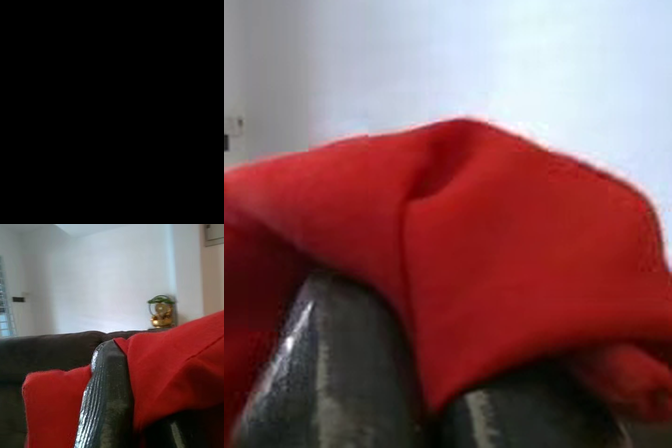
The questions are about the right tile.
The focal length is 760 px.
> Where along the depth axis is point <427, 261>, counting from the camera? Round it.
approx. 3 in
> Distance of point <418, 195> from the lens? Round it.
approx. 3 in
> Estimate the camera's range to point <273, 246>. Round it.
approx. 3 in
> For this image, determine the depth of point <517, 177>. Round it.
approx. 3 in
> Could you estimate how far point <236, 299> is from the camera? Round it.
approx. 4 in
